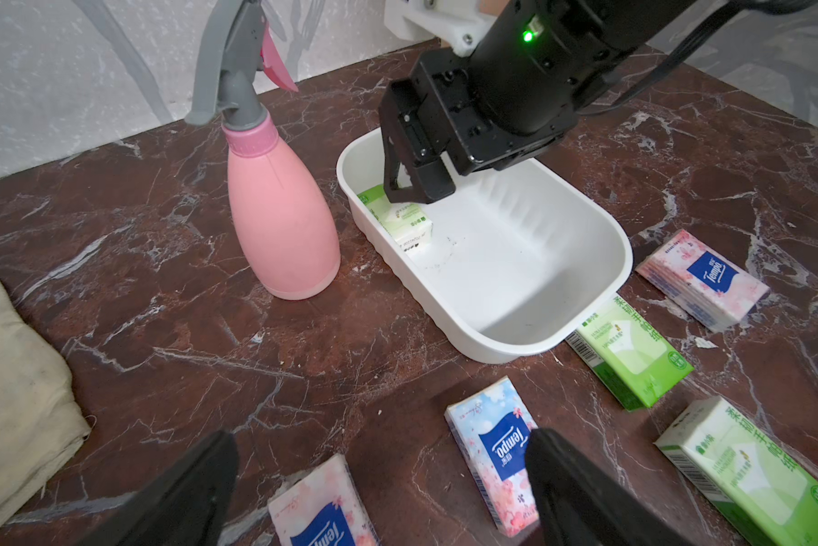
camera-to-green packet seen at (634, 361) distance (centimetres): 22.8
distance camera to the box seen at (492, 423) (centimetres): 20.9
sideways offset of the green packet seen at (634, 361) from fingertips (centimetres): 19.0 to the right
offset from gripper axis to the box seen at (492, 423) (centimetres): 7.7 to the right, 9.4 down
